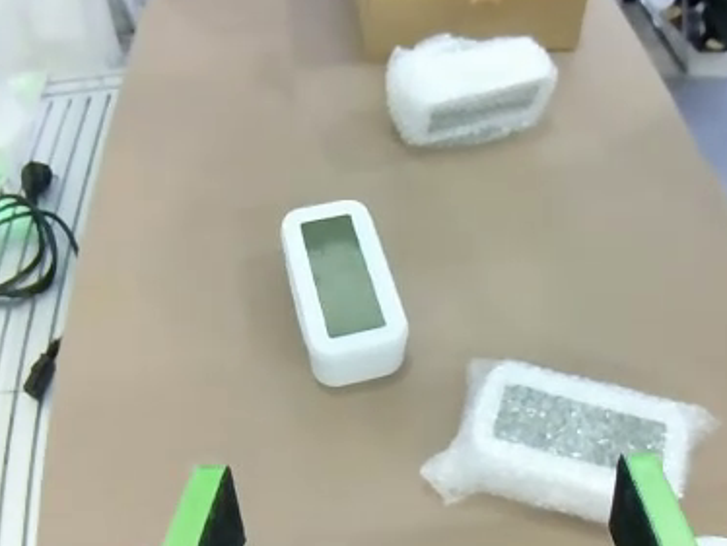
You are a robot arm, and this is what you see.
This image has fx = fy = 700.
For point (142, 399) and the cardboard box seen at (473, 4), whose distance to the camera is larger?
The cardboard box seen at (473, 4).
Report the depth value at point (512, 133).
0.667 m.
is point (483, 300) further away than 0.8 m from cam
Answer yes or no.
No.
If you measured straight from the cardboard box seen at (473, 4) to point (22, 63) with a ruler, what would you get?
1.569 m.
